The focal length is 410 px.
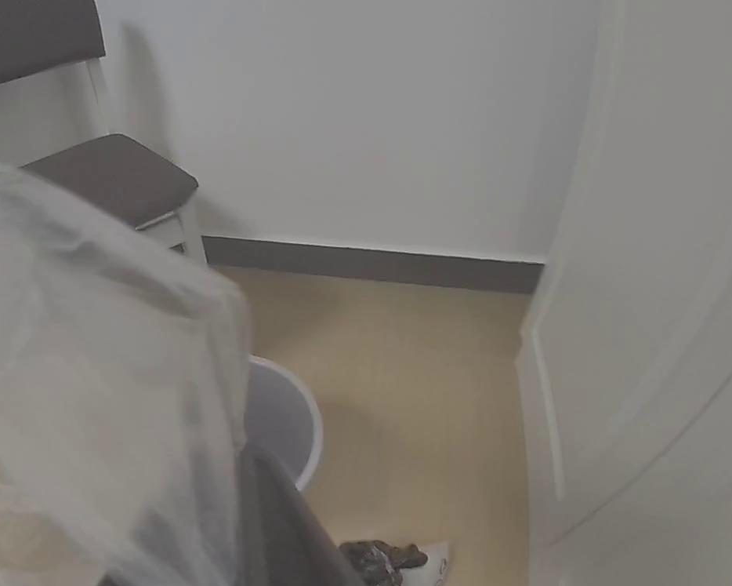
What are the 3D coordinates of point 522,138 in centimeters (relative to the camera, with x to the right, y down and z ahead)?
(32.1, -28.8, 78.5)

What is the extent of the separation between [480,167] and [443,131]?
11.1cm

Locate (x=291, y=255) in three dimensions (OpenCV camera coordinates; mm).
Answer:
(-184, -93, 1012)

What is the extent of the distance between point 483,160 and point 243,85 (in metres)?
0.510

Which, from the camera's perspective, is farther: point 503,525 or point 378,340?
point 378,340

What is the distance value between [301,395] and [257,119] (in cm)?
57.9

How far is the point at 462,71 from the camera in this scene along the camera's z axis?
705 millimetres

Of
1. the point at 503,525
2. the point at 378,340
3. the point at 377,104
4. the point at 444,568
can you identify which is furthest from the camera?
the point at 378,340

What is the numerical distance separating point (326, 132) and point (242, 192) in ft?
0.831

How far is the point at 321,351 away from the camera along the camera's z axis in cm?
86.6

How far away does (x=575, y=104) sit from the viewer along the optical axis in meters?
0.731

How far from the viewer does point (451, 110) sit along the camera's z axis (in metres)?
0.756

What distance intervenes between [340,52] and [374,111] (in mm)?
132

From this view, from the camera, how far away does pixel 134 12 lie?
2.011 feet

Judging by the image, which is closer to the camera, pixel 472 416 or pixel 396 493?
pixel 396 493

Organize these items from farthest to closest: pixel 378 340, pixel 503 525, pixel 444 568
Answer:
pixel 378 340 > pixel 503 525 > pixel 444 568

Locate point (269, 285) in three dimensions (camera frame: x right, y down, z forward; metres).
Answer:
(-0.239, -0.018, 1.007)

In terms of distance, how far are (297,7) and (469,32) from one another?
1.027 feet

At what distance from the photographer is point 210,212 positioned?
0.946m

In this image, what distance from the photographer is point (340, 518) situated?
61.7 centimetres

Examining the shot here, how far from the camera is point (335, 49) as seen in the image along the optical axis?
68.3 centimetres

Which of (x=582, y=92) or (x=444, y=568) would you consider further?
(x=582, y=92)

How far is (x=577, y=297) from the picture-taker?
1.897 feet
